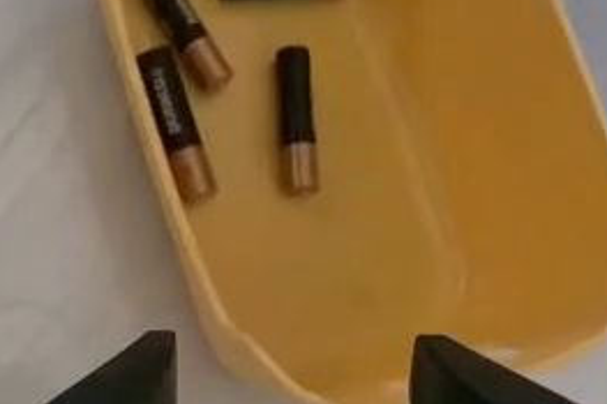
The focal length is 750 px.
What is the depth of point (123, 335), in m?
0.20
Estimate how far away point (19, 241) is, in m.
0.19
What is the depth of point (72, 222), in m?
0.20
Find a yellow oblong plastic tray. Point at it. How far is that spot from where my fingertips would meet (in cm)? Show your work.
Where the fingertips would meet: at (274, 369), depth: about 11.0 cm
Yellow oblong plastic tray: at (462, 238), depth: about 22.3 cm
Forward = object depth - fingertip depth = 22.3 - 11.0 = 11.3 cm
Right of the fingertips: about 6.7 cm
Down from the fingertips: about -1.9 cm
Distance = sqrt(forward^2 + right^2 + down^2) = sqrt(11.3^2 + 6.7^2 + (-1.9)^2) = 13.3 cm
